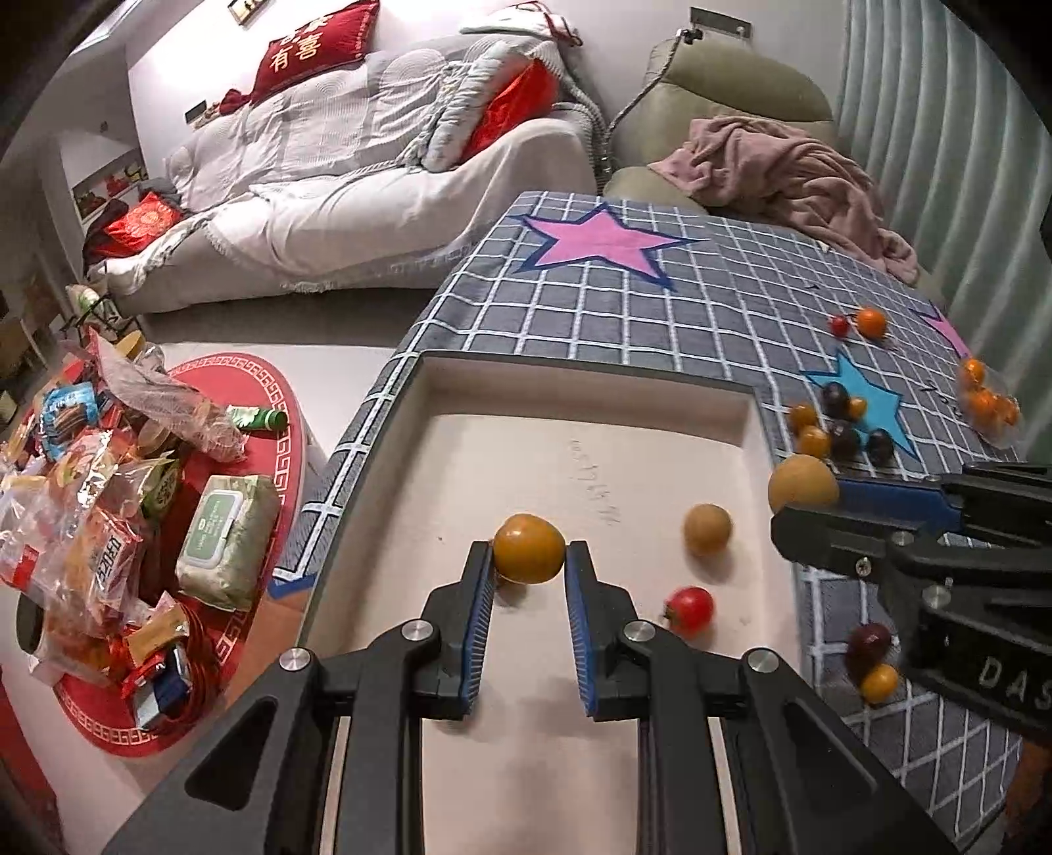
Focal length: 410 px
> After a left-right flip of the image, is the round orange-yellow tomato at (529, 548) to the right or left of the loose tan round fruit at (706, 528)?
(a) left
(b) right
b
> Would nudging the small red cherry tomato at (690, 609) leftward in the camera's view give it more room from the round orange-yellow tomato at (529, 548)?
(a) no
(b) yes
a
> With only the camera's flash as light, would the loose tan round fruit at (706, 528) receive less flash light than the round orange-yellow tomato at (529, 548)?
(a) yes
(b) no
a
